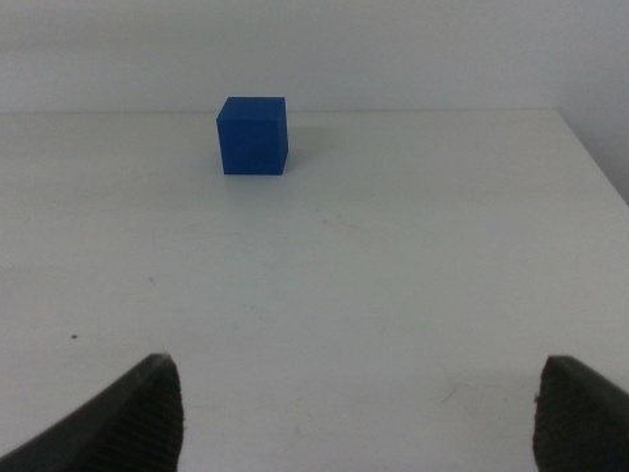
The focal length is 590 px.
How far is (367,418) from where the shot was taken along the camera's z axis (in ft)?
0.976

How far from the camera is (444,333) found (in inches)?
13.61

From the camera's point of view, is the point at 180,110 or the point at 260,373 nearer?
the point at 260,373

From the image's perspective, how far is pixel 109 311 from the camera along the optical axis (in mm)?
376

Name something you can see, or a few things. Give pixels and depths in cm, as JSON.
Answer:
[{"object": "blue cube", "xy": [253, 135], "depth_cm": 49.9}]

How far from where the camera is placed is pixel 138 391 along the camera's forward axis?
97 millimetres

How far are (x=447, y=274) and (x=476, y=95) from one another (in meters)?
0.304

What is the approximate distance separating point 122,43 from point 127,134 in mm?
99

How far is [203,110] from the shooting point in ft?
2.145

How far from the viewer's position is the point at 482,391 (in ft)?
1.011

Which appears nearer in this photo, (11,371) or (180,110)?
(11,371)

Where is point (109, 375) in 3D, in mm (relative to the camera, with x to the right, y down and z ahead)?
(-113, 77, 330)

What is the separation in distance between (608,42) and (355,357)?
455 mm

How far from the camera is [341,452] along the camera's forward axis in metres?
0.281

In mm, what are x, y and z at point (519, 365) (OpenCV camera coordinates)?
(112, 71, 323)

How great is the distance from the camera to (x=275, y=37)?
607mm

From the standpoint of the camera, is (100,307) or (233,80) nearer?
(100,307)

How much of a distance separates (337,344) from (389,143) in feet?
0.917
